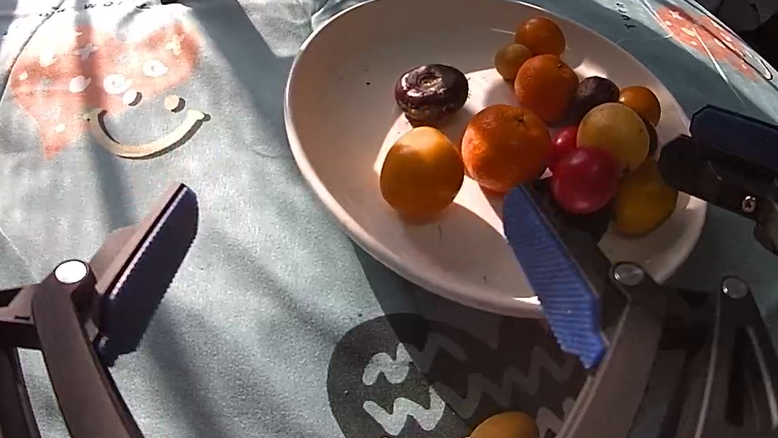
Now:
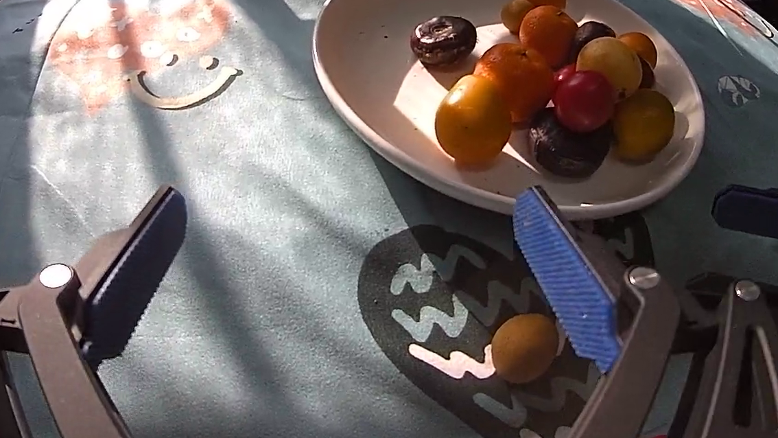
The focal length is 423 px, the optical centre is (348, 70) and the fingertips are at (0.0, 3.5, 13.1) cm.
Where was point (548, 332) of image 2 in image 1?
[529, 433]
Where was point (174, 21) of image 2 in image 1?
[141, 51]
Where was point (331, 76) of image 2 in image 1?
[302, 133]
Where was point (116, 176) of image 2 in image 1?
[71, 234]
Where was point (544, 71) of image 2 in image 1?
[542, 139]
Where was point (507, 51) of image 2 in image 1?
[503, 116]
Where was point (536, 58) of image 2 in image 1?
[535, 125]
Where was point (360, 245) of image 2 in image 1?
[331, 331]
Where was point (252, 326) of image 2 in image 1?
[215, 412]
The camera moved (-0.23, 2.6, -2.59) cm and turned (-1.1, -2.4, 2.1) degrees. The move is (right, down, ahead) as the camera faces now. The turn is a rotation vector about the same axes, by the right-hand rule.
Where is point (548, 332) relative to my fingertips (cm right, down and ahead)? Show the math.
In image 1: (529, 433)
Lens distortion: too large to triangulate
Depth ≈ 12.2 cm
Right of the camera ≈ 7.4 cm
Down from the camera ≈ 9.7 cm
From the fingertips = (right, down, depth) - fingertips = (7.4, 9.7, 12.2) - (0.0, 3.5, 13.1) = (7.4, 6.2, -0.9) cm
Would the fingertips close on that exact spot? no
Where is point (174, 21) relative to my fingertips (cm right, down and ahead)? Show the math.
In image 1: (141, 51)
Lens distortion: too large to triangulate
Depth ≈ 32.3 cm
Right of the camera ≈ -14.2 cm
Down from the camera ≈ -4.0 cm
From the fingertips = (right, down, depth) - fingertips = (-14.2, -4.0, 32.3) - (0.0, 3.5, 13.1) = (-14.2, -7.5, 19.2) cm
Would the fingertips close on that exact spot? no
